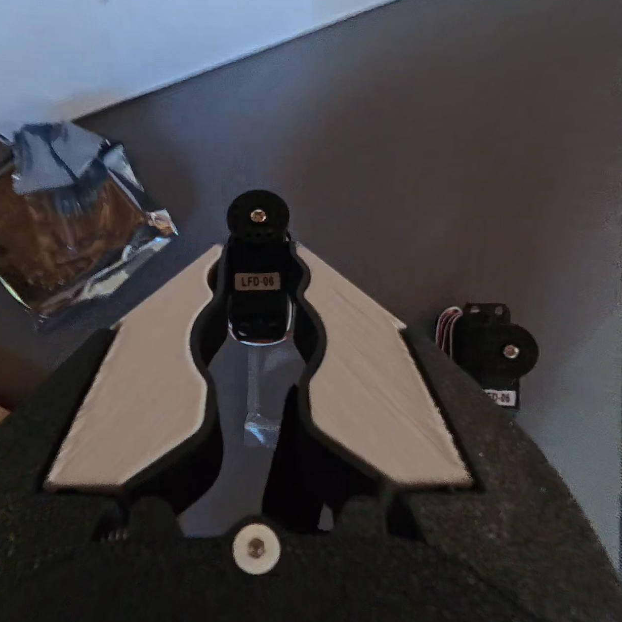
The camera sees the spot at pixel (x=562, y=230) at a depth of 0.218 metres.
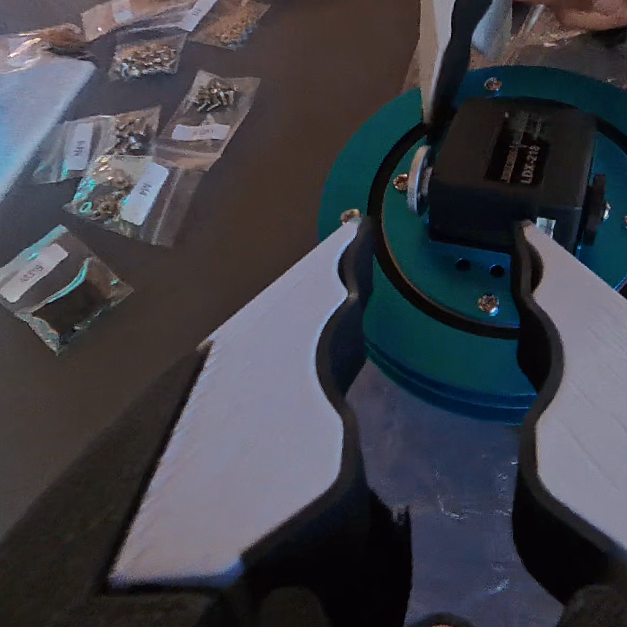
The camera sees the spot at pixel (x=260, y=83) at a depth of 0.325 metres.
